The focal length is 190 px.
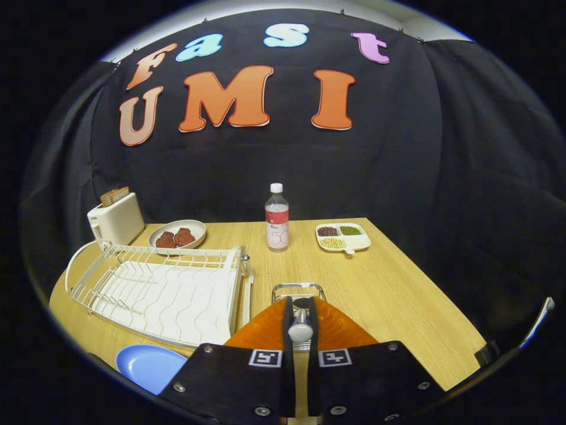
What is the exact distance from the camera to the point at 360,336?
0.076 m

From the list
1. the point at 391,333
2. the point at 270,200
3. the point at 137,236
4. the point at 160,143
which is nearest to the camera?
the point at 391,333

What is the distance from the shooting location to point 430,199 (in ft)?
2.183

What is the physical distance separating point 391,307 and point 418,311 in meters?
0.058

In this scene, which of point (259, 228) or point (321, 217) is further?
point (321, 217)

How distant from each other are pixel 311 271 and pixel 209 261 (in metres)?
0.234

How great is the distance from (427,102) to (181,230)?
1075 mm

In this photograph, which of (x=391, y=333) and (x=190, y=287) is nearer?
(x=391, y=333)

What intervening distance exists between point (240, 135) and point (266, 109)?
0.139 m

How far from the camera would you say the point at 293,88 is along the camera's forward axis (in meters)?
0.547

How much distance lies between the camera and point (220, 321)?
259 mm

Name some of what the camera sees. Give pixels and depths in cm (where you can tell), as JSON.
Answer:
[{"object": "toaster", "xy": [117, 219]}, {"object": "white dish rack", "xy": [164, 289], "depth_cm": 31.7}, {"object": "water bottle", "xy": [276, 218]}, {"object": "silver metal spoon", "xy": [300, 328], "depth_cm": 8.6}, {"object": "small wire basket", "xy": [298, 290]}]

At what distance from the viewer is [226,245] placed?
0.515 m

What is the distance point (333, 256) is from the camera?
0.452 m

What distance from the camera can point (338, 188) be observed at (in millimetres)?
714

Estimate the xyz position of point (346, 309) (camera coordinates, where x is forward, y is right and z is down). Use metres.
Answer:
(0.286, 0.109, 0.194)

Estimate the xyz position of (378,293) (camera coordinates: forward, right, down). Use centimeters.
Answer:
(31.2, 18.5, 18.2)

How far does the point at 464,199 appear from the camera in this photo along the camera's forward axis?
476mm
